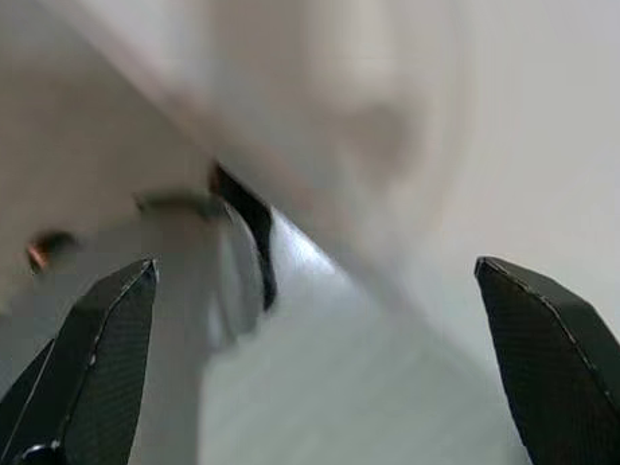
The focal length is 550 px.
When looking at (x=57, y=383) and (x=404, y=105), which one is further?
(x=404, y=105)

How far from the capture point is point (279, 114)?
0.179 m

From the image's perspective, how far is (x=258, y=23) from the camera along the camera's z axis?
6.67 inches

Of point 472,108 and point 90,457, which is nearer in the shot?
point 90,457

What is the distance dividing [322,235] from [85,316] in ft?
0.415

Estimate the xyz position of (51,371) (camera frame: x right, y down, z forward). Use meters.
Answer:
(-0.035, 0.019, 0.073)

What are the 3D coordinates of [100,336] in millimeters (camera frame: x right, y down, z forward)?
(-31, 15, 79)

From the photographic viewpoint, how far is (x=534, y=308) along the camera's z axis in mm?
93

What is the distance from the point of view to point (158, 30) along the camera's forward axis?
171 mm

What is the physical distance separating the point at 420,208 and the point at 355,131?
0.108ft

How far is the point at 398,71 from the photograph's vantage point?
0.172 meters

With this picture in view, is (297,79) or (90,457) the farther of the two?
(297,79)

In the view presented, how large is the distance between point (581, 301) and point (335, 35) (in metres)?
0.114

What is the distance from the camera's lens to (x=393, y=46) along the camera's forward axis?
0.557 ft

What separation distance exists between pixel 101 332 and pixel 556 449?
0.231 feet

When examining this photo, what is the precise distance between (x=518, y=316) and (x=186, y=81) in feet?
0.422

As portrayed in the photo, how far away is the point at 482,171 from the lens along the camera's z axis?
0.176 m

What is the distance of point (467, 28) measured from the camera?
0.551 ft

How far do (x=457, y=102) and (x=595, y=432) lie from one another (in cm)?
11.8

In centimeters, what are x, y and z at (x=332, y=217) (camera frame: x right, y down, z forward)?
(0.8, -0.6, 19.2)

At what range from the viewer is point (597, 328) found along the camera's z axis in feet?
0.276
